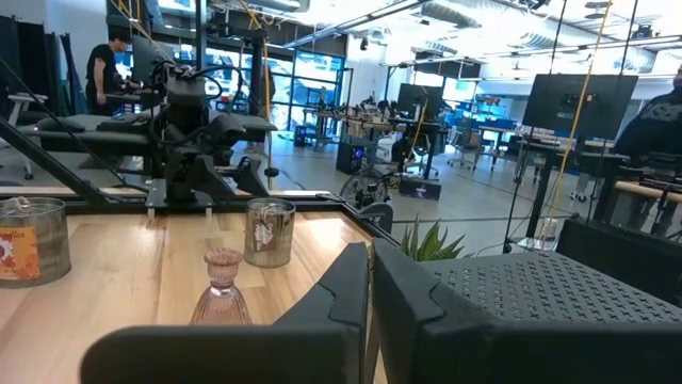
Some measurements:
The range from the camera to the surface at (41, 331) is 34.7 centimeters.
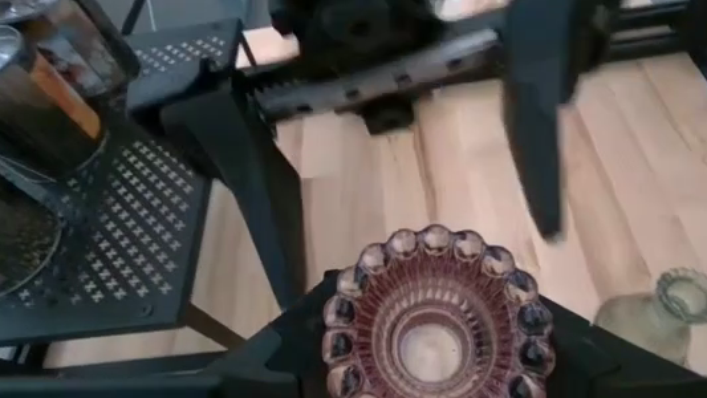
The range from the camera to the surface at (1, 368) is 37.8 centimeters.
